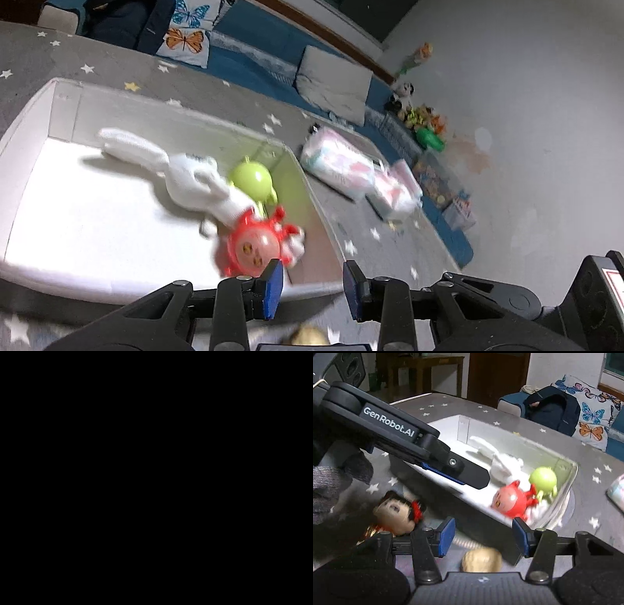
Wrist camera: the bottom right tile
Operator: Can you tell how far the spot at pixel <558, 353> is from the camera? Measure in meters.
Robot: 1.477 meters
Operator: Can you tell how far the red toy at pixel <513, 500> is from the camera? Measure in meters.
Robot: 0.245 meters
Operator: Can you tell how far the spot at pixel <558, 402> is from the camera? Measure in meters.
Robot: 1.147 meters
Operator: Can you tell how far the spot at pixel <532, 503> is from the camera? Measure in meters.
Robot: 0.245 meters
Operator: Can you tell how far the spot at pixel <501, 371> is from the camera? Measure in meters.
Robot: 2.205 meters
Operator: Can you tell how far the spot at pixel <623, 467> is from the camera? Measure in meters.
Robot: 0.424 meters
